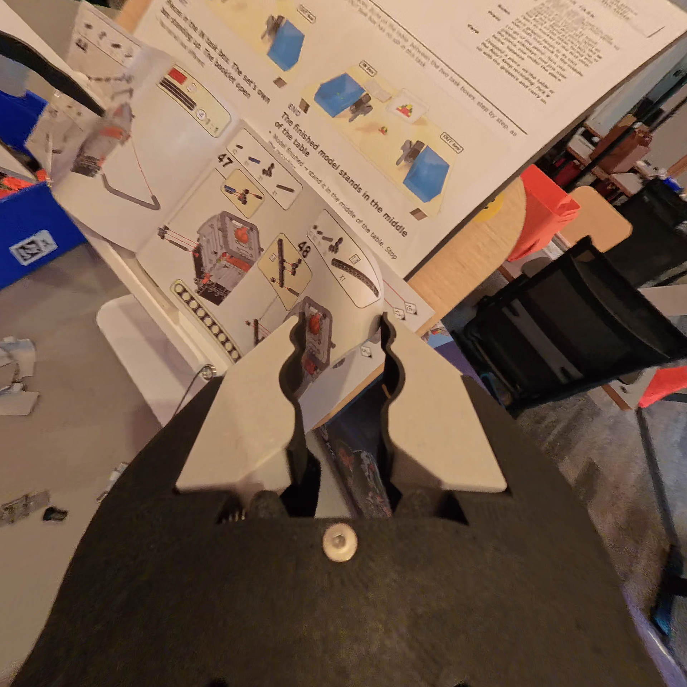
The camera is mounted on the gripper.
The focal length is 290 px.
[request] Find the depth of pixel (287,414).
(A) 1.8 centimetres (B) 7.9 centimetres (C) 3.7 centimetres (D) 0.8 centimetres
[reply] B
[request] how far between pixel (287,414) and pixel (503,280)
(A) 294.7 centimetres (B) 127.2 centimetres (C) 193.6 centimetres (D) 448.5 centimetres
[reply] A
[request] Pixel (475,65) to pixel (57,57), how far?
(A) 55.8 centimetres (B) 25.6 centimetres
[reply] B
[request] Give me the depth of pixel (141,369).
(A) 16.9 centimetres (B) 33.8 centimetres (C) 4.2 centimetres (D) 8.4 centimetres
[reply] B
